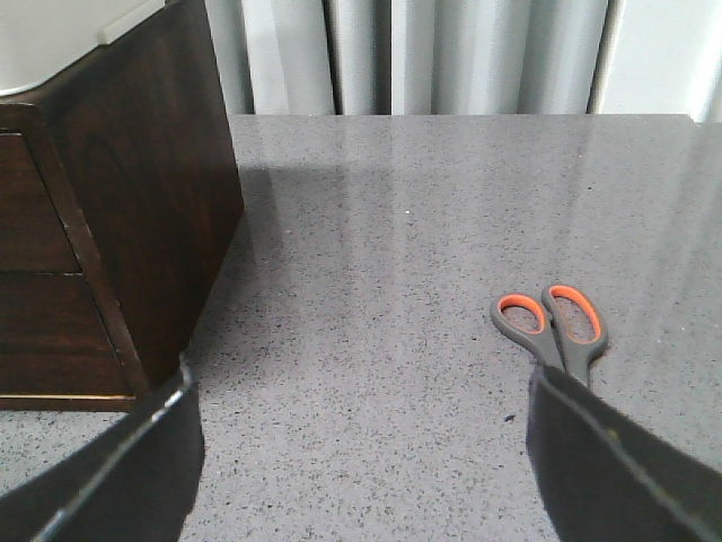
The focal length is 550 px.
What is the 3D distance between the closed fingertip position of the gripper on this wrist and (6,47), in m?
0.22

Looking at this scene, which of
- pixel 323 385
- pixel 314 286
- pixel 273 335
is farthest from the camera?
pixel 314 286

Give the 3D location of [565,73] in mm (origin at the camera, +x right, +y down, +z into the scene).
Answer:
(250, -231, 694)

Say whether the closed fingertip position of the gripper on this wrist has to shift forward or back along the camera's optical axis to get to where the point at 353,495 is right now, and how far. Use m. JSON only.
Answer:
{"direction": "forward", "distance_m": 0.192}

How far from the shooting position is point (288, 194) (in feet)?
1.90

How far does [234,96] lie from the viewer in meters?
0.76

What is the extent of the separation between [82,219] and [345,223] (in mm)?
288

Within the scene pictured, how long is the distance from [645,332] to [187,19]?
0.40 meters

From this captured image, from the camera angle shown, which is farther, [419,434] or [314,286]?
[314,286]

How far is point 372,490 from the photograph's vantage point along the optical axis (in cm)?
31.1

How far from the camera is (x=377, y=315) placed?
0.43 metres

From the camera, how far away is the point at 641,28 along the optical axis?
645 millimetres

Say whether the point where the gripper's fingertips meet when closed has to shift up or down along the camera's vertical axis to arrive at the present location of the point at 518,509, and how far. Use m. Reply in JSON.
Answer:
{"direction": "down", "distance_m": 0.103}

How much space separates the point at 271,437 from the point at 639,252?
344mm

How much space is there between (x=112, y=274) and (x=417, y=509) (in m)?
0.21

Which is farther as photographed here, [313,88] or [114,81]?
[313,88]

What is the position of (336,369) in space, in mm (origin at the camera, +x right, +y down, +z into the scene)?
(-20, 77, 383)

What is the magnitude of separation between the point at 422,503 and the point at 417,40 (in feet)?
1.79

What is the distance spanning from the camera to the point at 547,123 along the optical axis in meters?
0.70

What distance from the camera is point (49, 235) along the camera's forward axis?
0.27 metres

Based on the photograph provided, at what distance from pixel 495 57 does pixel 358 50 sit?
170 mm

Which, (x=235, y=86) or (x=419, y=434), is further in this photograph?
(x=235, y=86)

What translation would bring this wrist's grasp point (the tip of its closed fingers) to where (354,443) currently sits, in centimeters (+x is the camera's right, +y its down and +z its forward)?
(-0.7, 8.0, 21.9)

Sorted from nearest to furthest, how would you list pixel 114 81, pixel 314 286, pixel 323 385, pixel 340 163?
pixel 114 81 → pixel 323 385 → pixel 314 286 → pixel 340 163

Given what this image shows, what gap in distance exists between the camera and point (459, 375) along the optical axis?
0.38 metres

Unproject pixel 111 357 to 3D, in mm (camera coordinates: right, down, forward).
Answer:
(-150, 58, 328)

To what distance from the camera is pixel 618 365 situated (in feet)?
1.24
